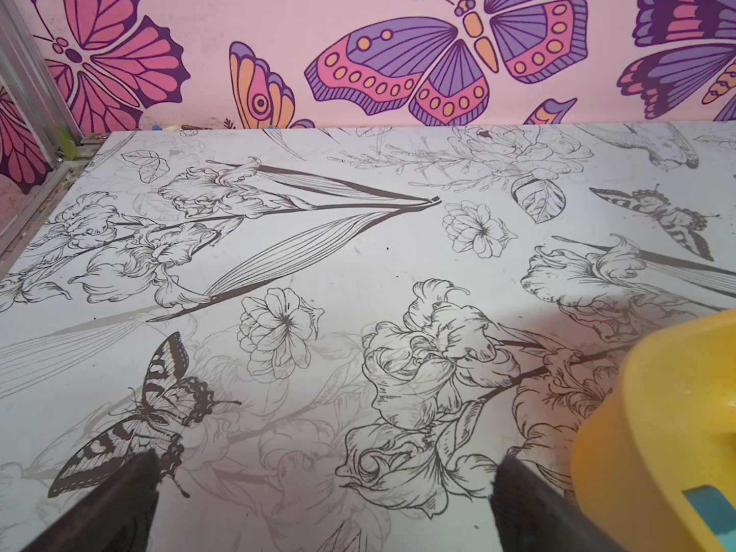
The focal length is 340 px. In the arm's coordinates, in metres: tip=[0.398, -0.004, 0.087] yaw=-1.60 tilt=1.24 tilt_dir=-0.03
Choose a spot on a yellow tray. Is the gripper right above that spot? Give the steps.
Yellow tray: pixel (717, 410)
Spot straight below the gripper: (334, 536)
Gap right in the picture: about 0.203 m
Gap up in the picture: about 0.050 m
Picture right, in the arm's axes = (cos(yaw), sin(yaw)) = (cos(-1.60), sin(-1.60)) = (-0.029, -1.000)
Picture up, in the arm's axes = (-sin(yaw), cos(yaw)) = (1.000, -0.029)
Move = gap right * picture right + gap up * picture up = 0.203 * (-0.029, -1.000) + 0.050 * (1.000, -0.029) = (0.044, -0.204) m
New position = tip + move = (0.398, -0.004) + (0.044, -0.204) = (0.442, -0.208) m
Distance to move = sqrt(0.044^2 + (-0.204)^2) = 0.209 m
Lined up (within 0.02 m)? 0.209 >= 0.02, so no
